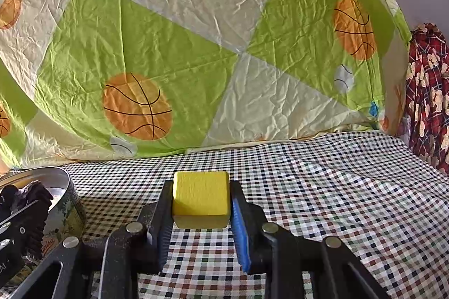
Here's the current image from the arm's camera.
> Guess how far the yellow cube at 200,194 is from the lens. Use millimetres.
105
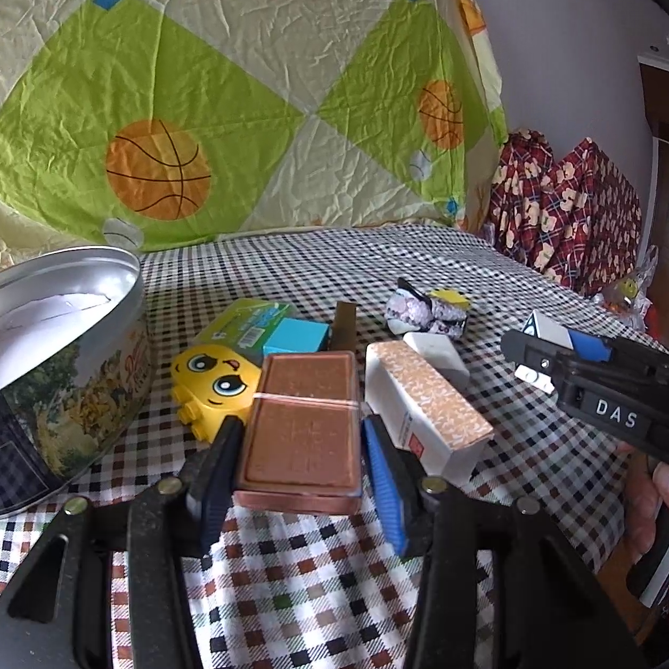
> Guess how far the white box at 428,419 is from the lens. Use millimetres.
127
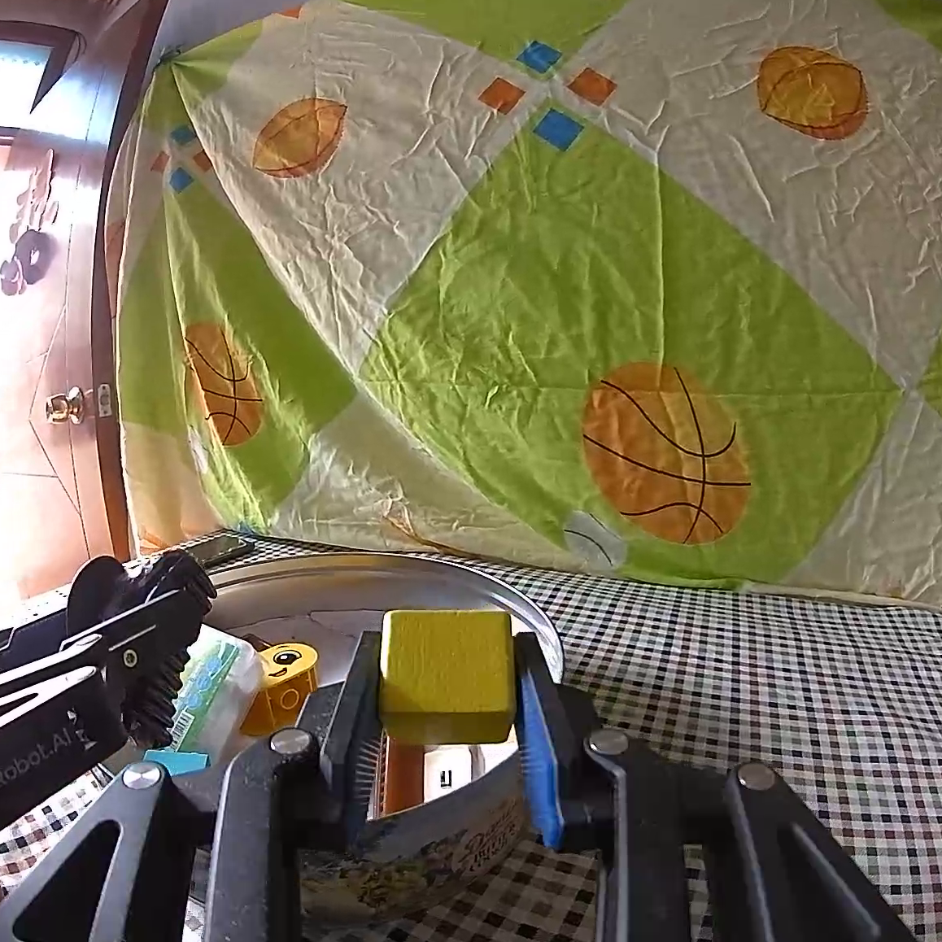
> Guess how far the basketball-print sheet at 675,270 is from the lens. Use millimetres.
354
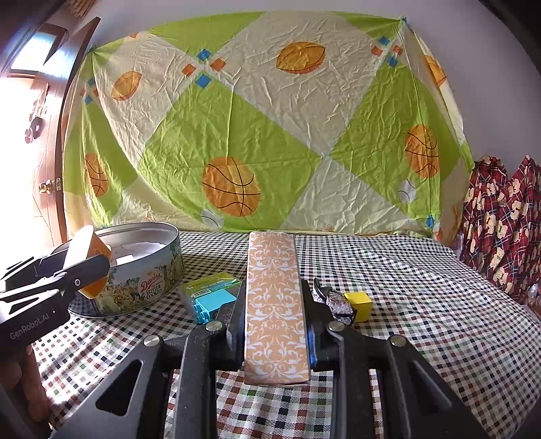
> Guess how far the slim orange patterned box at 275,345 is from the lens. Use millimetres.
72
